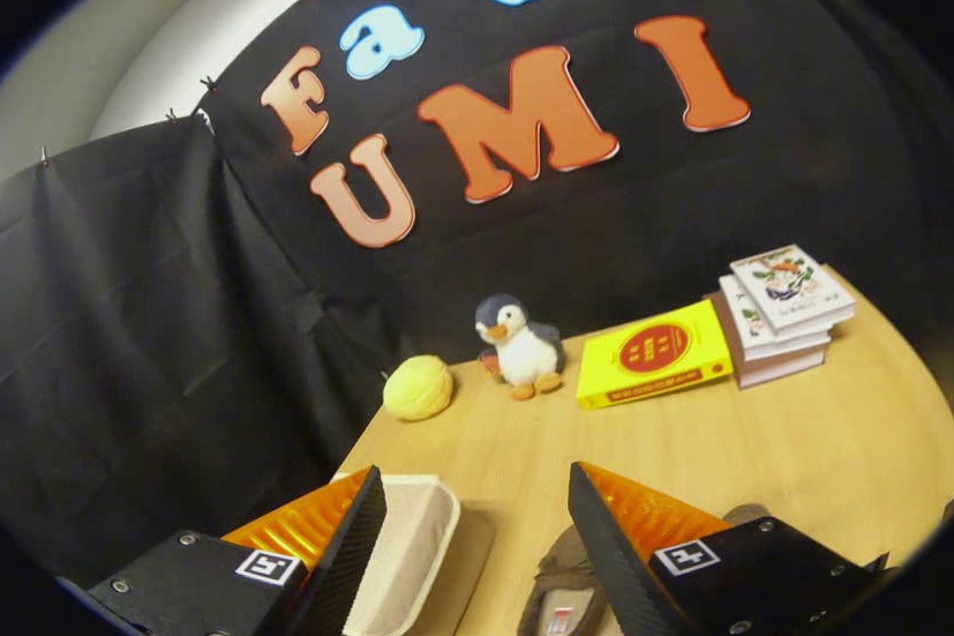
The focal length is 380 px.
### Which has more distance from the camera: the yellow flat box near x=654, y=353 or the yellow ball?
The yellow ball.

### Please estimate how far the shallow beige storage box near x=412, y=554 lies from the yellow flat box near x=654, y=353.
51.6 centimetres.

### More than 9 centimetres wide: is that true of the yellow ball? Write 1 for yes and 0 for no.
1

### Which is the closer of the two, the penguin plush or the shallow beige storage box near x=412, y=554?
The shallow beige storage box.

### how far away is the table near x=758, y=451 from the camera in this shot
36.6 centimetres.

